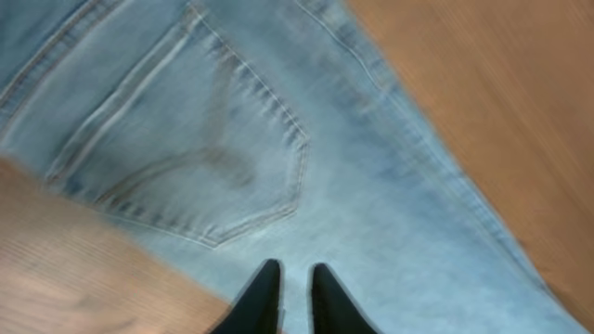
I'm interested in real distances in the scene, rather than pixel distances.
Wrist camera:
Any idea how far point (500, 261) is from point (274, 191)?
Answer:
12.1 inches
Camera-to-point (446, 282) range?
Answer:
13.6 inches
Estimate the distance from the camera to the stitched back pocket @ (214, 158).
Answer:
9.3 inches
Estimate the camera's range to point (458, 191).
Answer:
12.7 inches
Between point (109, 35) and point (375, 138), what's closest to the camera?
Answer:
Point (109, 35)
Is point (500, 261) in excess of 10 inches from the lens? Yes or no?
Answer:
Yes
